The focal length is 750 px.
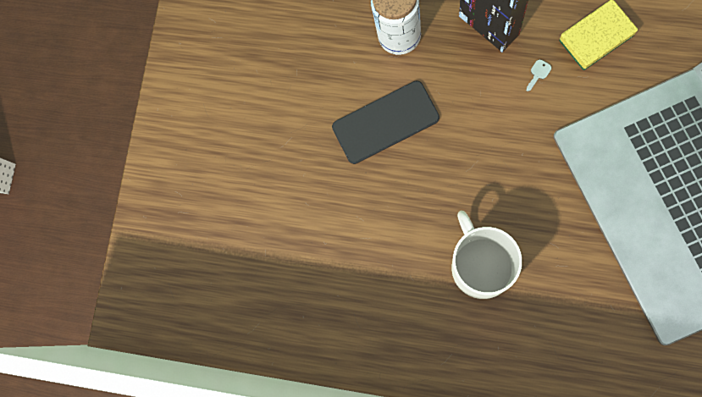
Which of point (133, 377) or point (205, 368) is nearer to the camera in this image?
point (133, 377)

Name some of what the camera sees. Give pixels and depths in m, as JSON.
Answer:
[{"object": "mug", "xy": [484, 260], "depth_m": 1.091}, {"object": "phone", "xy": [385, 122], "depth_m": 1.140}, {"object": "key", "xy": [538, 73], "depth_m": 1.130}, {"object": "sponge", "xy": [598, 35], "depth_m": 1.109}]

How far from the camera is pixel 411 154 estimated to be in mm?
1135

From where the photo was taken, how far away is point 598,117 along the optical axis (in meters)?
1.100

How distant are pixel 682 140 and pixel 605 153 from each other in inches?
4.29

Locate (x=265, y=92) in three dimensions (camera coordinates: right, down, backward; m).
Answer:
(-0.134, -0.166, -1.180)

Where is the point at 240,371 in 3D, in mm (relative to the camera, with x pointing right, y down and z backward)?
(-163, 254, -1108)

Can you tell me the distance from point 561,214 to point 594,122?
143mm

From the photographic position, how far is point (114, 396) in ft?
6.493

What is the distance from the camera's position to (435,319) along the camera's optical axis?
1088 mm

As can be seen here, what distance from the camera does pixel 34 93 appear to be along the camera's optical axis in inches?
85.06

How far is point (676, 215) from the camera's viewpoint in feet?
3.484

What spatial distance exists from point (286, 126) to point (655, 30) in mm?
573

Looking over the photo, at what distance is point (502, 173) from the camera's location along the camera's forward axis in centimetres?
111.4

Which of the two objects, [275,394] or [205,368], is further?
[205,368]

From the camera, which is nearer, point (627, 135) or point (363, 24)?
point (627, 135)

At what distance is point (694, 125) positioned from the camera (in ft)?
3.546

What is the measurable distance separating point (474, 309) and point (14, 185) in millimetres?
1537
